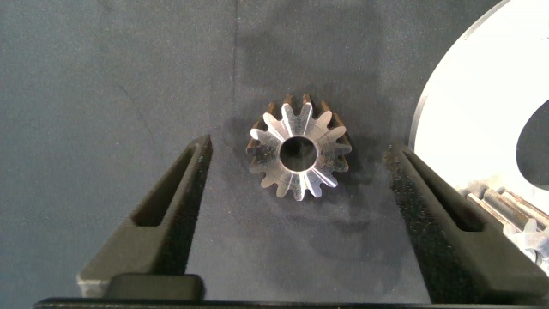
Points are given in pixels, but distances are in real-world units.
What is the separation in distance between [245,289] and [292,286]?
1.13 inches

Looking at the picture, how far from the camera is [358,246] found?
0.15 m

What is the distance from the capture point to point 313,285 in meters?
0.17

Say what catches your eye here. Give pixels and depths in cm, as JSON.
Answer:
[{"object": "loose gear", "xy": [299, 154], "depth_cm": 12.1}]

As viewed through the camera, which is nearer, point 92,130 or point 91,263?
point 91,263

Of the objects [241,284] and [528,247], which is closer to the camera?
[528,247]

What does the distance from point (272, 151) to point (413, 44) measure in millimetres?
75

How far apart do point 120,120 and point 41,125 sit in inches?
1.74

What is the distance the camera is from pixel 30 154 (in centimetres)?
15.0

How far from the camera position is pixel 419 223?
9.1 cm

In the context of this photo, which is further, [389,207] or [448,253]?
[389,207]

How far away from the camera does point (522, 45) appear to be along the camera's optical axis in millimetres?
109

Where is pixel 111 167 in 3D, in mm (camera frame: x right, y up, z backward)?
(-88, -7, -148)

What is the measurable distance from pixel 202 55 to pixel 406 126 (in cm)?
9.9

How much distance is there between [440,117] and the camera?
0.396ft

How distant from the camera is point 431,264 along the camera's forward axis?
84 millimetres

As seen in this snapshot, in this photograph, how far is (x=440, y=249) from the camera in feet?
0.26

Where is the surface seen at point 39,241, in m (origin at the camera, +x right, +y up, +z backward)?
(-0.146, -0.054, -0.170)
